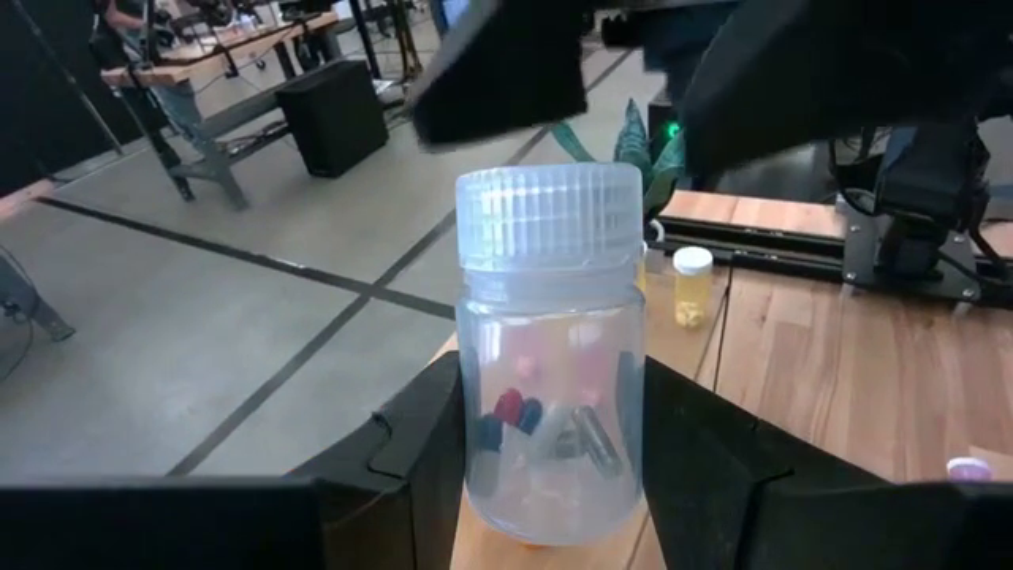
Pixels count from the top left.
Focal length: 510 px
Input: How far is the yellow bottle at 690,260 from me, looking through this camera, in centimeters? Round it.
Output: 38 cm
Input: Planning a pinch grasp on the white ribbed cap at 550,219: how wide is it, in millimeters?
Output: 17 mm
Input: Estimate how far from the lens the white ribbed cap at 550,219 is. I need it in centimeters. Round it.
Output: 8 cm
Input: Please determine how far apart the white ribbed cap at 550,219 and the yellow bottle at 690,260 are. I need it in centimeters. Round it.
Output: 32 cm
